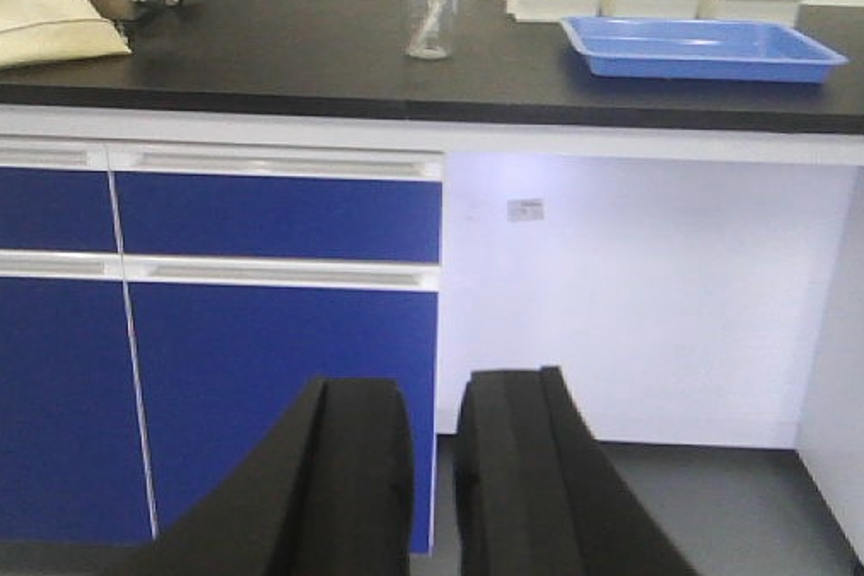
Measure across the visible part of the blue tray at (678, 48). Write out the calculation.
True span ≈ 32.4 cm
Opposite edges: (572, 45), (838, 53)
Span in the image = sqrt((838 - 572)^2 + (53 - 45)^2) = 266 px
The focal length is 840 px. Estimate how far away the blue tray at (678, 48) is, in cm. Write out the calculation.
Depth = focal length * true span / span in the image = 840 * 32.4 / 266 = 102.3 cm
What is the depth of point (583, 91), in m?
0.97
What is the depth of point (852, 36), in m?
1.30
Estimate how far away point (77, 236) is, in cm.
100.5
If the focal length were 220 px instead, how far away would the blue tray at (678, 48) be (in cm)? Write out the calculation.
Depth = focal length * true span / span in the image = 220 * 32.4 / 266 = 26.8 cm
